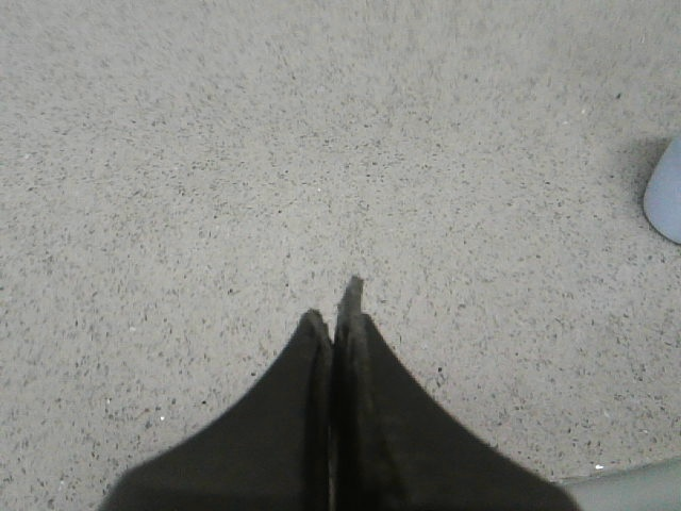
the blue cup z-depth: 31.8 centimeters
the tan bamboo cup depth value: not in this picture
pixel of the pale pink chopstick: pale pink chopstick not visible
